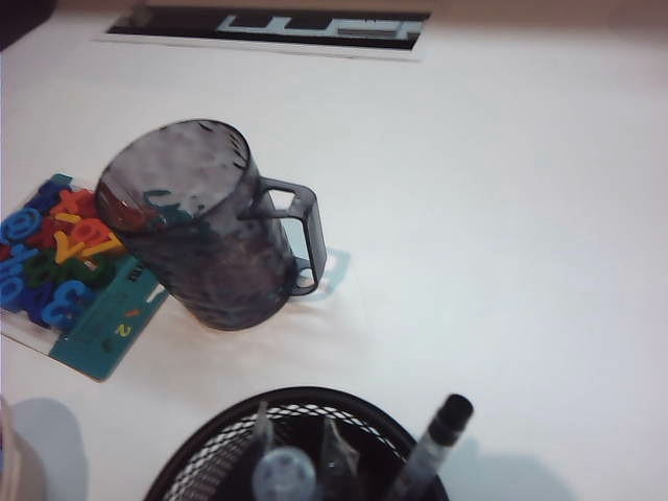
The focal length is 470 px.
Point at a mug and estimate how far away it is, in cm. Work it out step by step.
Position in the image: (184, 197)
Opposite edges: (138, 139), (294, 295)
Size in pixels = sqrt((294 - 138)^2 + (295 - 139)^2) = 221 px
Real size: about 12.0 cm
Distance = focal length * real size / size in pixels = 470 * 12.0 / 221 = 25.5 cm
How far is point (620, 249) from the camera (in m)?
0.266
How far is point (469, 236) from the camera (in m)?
0.291
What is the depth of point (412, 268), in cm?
28.4
